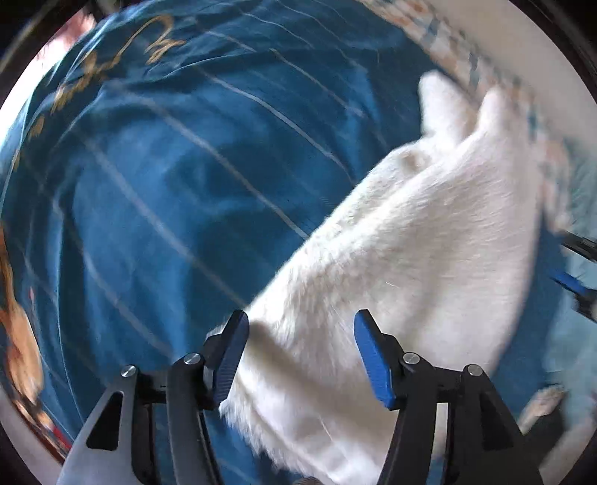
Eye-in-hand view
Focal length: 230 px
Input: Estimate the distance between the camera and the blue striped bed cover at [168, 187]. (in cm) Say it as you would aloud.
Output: fourteen centimetres
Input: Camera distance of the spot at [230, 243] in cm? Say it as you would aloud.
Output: fifteen centimetres
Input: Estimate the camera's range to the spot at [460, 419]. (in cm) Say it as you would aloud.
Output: four centimetres
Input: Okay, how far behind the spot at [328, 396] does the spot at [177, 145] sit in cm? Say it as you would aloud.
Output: two centimetres
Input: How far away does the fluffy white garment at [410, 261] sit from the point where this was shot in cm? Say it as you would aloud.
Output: fifteen centimetres
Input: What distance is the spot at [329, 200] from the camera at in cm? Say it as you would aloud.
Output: seventeen centimetres
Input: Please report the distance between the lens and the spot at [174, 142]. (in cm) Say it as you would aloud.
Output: fifteen centimetres
